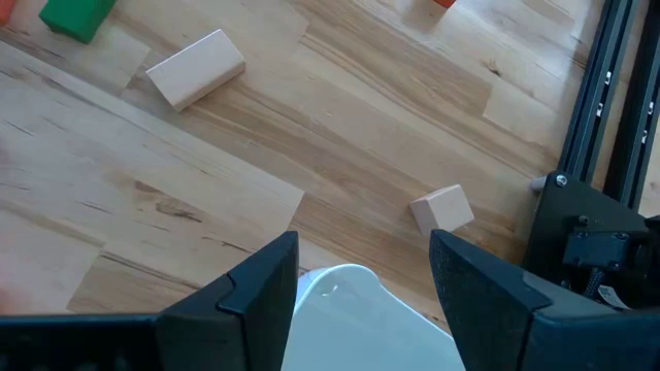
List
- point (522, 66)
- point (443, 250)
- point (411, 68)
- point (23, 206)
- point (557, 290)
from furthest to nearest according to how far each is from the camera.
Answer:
point (522, 66) → point (411, 68) → point (23, 206) → point (443, 250) → point (557, 290)

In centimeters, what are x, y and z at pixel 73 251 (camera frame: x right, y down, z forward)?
(-17.0, 4.3, 21.3)

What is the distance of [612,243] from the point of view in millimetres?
227

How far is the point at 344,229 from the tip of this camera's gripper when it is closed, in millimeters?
151

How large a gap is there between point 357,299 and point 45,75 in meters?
0.252

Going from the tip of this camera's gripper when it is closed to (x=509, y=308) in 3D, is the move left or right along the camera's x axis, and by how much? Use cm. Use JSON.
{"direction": "right", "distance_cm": 2.3}

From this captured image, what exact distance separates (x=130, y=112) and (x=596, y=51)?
433mm

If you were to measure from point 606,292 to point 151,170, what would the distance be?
0.328 metres

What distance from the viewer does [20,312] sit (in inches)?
7.92

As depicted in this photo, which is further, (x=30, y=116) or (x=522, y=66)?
(x=522, y=66)

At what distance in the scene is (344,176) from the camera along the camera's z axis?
265mm

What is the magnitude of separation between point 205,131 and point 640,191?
399 millimetres

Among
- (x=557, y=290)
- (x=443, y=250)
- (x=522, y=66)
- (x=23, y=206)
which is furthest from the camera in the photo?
(x=522, y=66)

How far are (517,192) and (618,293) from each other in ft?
0.351

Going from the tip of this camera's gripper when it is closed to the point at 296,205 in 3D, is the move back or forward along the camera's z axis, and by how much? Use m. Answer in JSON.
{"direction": "forward", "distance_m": 0.144}

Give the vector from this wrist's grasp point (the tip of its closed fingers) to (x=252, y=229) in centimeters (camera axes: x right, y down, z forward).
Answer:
(-7.2, 1.3, 13.3)

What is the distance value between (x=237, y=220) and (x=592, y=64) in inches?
14.68

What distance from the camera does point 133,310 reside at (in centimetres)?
21.7

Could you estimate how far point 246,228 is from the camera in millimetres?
242

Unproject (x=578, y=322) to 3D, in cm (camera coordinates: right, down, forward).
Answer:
(3.6, 2.0, 4.9)

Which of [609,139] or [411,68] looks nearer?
[411,68]

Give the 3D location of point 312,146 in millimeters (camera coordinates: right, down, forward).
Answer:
(-18, -30, 263)

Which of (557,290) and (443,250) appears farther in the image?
(443,250)

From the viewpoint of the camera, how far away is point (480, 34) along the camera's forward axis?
0.319 metres

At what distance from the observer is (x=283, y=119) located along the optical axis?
0.260m

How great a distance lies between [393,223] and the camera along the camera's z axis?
27.0cm

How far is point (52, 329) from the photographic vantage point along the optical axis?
36mm
